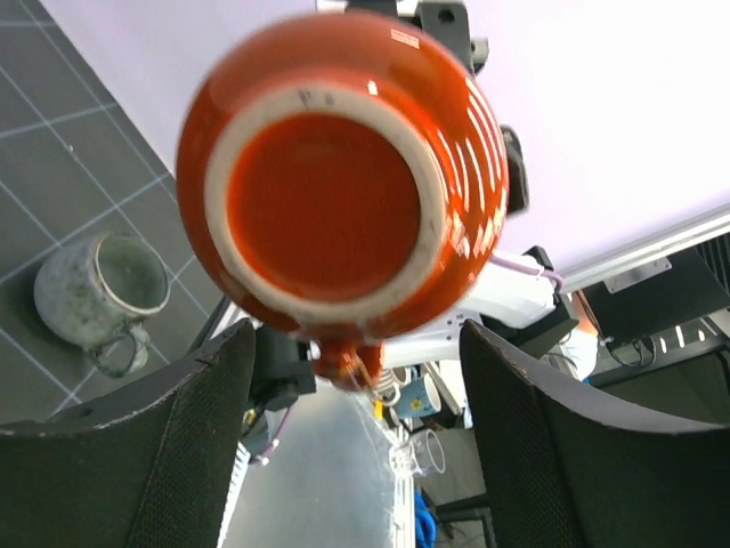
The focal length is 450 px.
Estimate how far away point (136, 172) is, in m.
0.581
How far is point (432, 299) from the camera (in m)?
0.102
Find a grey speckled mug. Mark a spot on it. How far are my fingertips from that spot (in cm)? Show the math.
Where the fingertips would meet: at (355, 331), depth: about 14.9 cm
Grey speckled mug: at (103, 284), depth: about 35.8 cm
Ahead = object depth - fingertip depth = 35.8 - 14.9 = 20.9 cm
Right of the fingertips: about -20.9 cm
Down from the fingertips: about -1.2 cm
Total distance = sqrt(ahead^2 + right^2 + down^2) = sqrt(20.9^2 + (-20.9)^2 + (-1.2)^2) = 29.6 cm
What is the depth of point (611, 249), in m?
0.744
